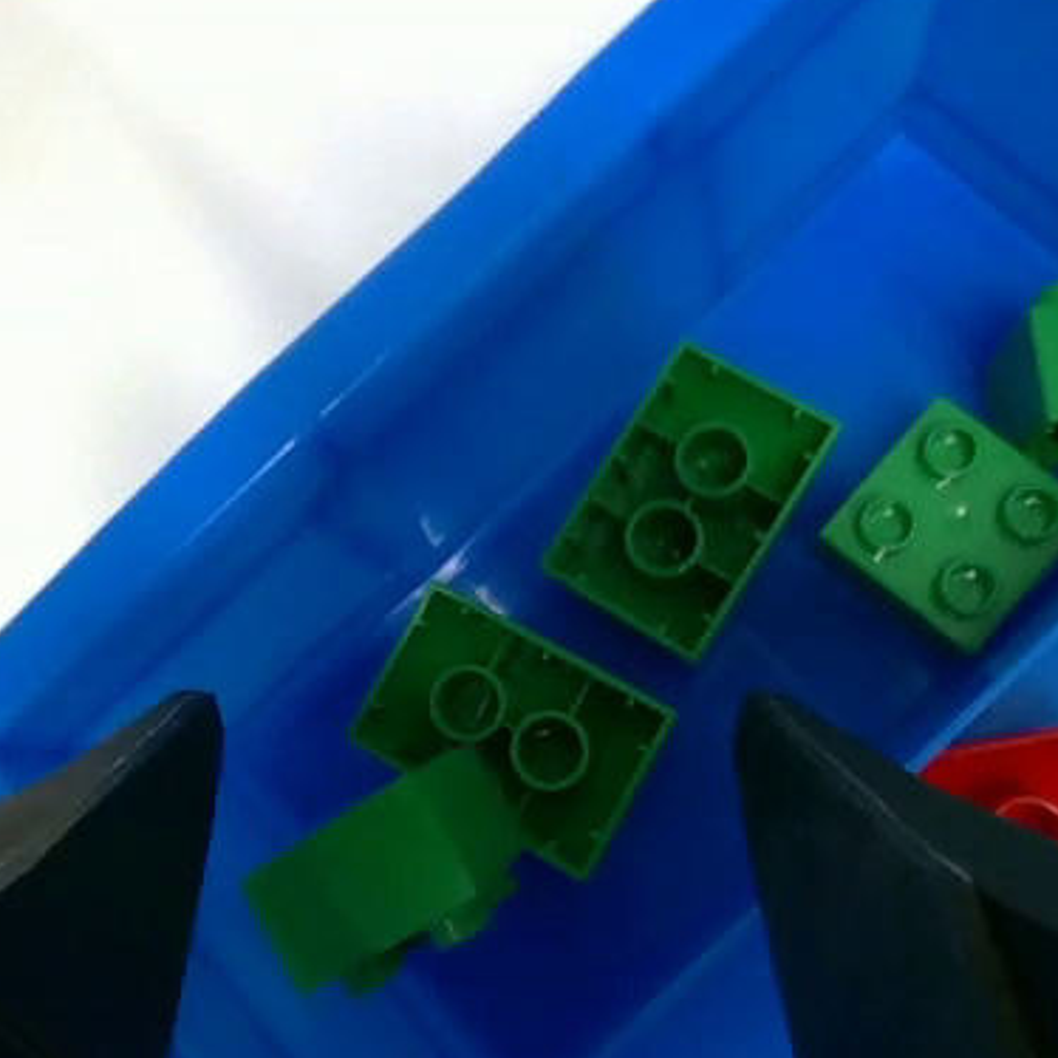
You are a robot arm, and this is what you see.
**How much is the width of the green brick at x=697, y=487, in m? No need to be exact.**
0.03

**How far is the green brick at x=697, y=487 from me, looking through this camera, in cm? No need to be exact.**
19

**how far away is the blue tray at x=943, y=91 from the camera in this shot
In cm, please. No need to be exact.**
19

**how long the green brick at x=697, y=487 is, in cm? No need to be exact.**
5

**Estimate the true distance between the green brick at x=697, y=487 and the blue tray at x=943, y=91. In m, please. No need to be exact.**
0.08

